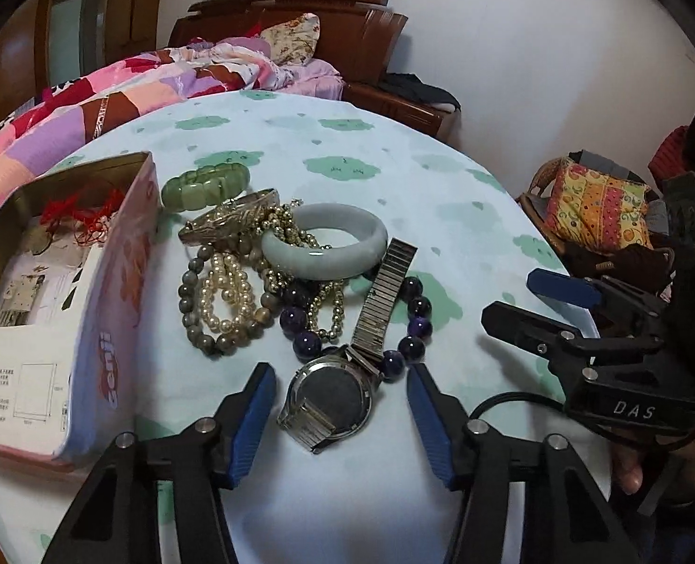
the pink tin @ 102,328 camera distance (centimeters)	8
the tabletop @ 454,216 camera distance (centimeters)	23
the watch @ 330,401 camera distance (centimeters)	11
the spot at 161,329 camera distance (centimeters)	12
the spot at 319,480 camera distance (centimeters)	9
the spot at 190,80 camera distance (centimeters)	73
